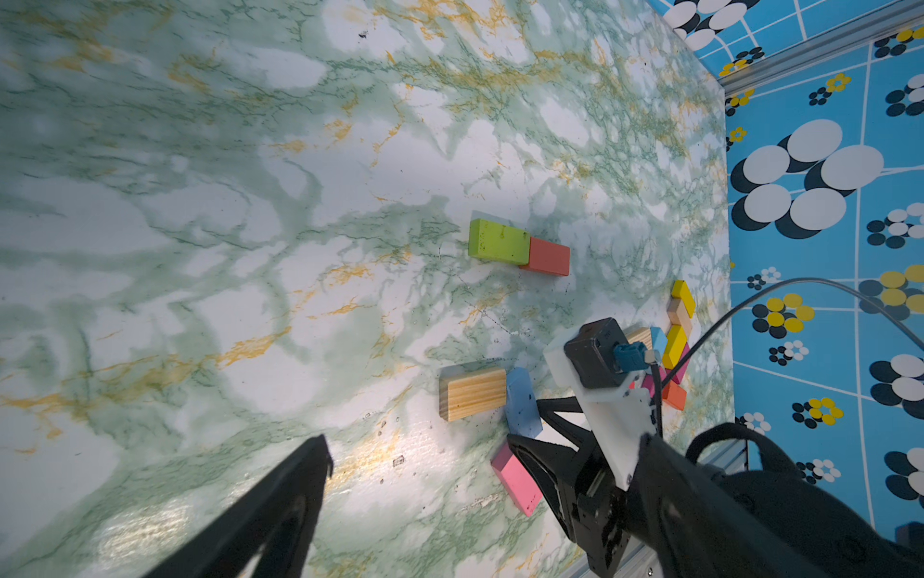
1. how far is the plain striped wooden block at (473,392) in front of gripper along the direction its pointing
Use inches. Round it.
It's 5 inches.
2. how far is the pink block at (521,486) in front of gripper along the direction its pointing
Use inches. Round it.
It's 5 inches.
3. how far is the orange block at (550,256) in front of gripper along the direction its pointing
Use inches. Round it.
It's 9 inches.
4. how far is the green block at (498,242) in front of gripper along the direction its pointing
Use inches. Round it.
It's 8 inches.
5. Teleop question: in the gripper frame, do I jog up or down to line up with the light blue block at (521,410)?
You'd move down.
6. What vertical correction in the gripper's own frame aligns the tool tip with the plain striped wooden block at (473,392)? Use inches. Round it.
You'd move 5 inches down.
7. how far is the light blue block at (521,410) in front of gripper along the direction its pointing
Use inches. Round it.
It's 6 inches.
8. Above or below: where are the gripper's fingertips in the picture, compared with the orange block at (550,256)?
The gripper's fingertips appear below the orange block at (550,256) in the picture.
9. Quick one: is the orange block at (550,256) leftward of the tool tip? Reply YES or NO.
NO.
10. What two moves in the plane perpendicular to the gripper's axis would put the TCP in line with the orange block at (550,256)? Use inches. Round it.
It's 3 inches right and 2 inches down in the gripper's frame.
